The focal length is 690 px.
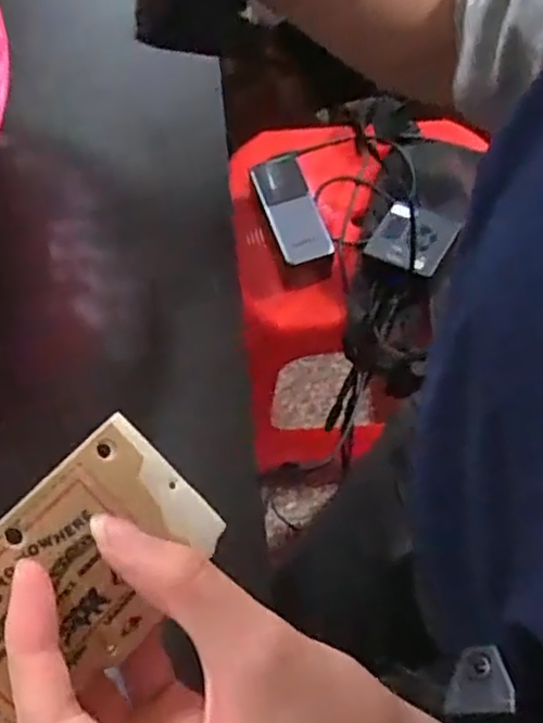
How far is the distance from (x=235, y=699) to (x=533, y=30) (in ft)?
1.049

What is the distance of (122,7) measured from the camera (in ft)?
1.745

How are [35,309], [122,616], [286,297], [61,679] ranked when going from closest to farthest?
1. [61,679]
2. [122,616]
3. [35,309]
4. [286,297]

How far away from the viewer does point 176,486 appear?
0.215m

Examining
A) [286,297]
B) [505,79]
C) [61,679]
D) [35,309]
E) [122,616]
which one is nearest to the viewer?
[61,679]

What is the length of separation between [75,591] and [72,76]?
42.6cm

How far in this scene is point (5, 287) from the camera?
1.352 ft

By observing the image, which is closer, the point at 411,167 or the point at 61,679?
the point at 61,679

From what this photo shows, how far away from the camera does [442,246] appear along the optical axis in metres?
0.696

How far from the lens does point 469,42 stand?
0.380m

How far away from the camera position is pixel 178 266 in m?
0.439

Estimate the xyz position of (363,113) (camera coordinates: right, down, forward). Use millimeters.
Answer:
(98, -268, 787)

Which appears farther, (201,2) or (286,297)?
(286,297)

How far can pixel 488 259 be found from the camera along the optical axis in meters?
0.296

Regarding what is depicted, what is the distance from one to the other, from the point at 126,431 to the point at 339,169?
67.6 centimetres

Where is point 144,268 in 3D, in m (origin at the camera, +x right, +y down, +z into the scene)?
(-0.080, -0.056, 0.432)

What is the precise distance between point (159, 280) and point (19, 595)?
0.916 ft

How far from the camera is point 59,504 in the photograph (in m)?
0.193

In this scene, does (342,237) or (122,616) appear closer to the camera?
(122,616)

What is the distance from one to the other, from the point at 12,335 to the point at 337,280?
42.5 centimetres

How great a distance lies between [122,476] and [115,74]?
415mm

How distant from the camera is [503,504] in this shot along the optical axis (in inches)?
11.15

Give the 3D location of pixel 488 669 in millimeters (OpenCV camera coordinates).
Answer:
(87, 125, 272)
